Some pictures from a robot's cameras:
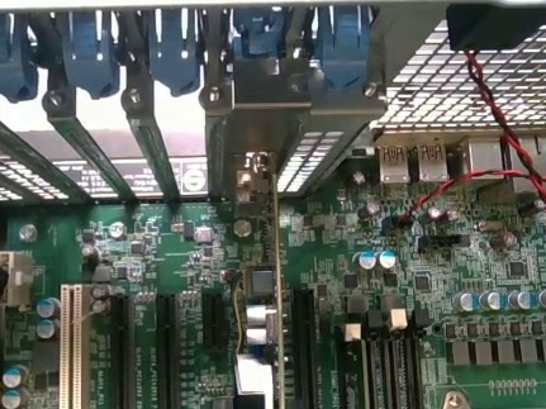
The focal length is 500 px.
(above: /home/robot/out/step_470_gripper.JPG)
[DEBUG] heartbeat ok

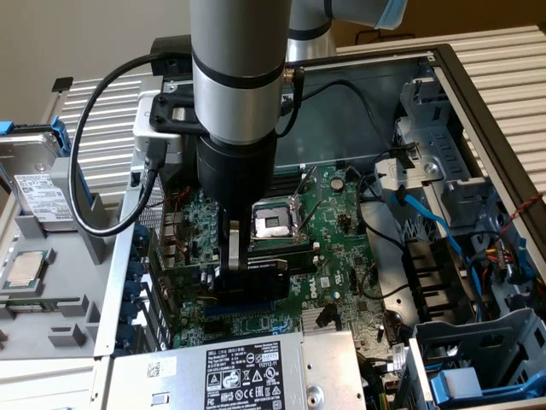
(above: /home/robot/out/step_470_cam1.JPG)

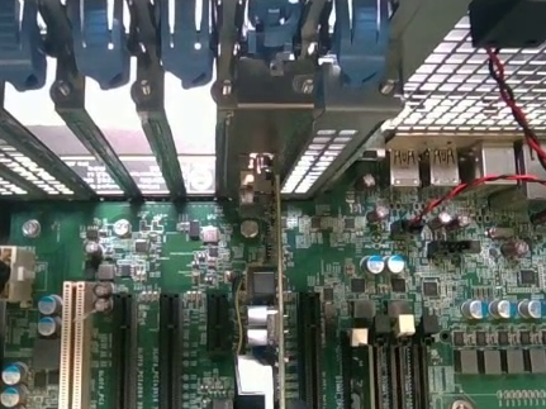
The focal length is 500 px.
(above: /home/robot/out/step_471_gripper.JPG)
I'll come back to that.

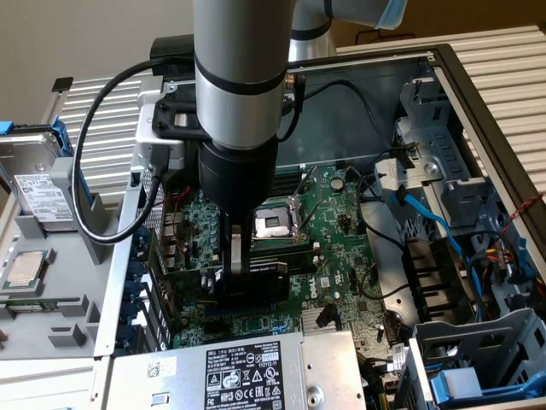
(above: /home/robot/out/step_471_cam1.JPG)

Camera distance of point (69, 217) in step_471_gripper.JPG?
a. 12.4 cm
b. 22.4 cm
b
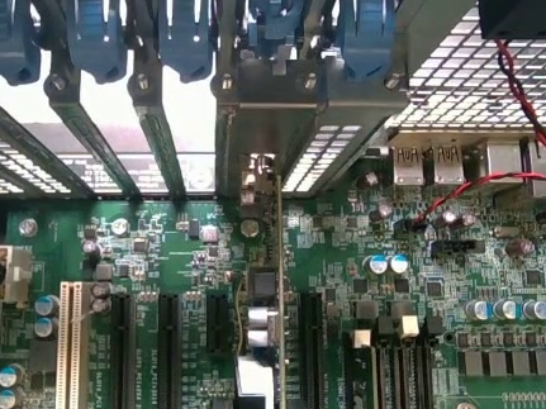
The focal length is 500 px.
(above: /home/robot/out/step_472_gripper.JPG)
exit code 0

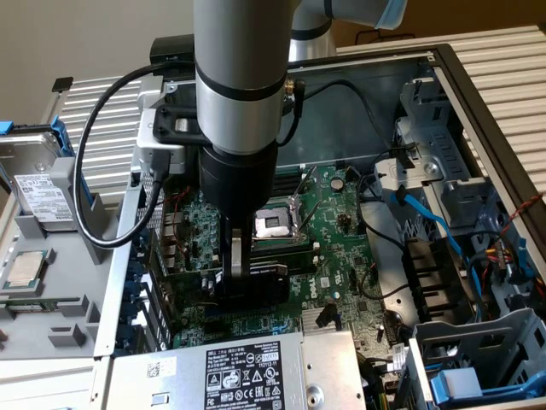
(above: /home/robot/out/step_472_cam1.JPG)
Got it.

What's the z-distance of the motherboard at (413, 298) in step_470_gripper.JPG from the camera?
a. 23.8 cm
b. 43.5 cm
a
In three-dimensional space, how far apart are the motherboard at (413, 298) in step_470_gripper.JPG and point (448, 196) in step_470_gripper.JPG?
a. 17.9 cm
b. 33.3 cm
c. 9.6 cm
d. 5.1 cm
d
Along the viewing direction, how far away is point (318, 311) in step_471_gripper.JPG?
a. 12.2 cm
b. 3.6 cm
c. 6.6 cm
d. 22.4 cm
d
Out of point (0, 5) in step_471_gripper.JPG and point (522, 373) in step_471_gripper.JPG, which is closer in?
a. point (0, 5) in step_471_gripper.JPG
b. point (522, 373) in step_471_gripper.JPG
a
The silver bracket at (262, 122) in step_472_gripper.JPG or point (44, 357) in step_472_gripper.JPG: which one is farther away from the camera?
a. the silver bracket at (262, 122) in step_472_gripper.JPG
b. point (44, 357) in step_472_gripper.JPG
b
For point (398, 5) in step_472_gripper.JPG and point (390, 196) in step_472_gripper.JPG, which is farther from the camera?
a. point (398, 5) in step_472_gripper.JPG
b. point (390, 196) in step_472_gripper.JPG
b
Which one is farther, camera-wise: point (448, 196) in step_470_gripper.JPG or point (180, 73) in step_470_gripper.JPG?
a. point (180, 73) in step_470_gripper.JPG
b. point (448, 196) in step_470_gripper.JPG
b
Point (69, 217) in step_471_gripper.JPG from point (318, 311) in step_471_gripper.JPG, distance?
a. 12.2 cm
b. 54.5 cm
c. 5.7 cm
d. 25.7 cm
a
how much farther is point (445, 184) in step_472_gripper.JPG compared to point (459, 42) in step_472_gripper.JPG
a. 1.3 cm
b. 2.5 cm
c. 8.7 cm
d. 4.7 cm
c
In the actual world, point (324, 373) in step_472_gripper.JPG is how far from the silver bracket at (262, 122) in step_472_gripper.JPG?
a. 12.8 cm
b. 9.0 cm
a
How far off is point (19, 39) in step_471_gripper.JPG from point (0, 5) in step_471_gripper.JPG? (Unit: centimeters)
0.8 cm.
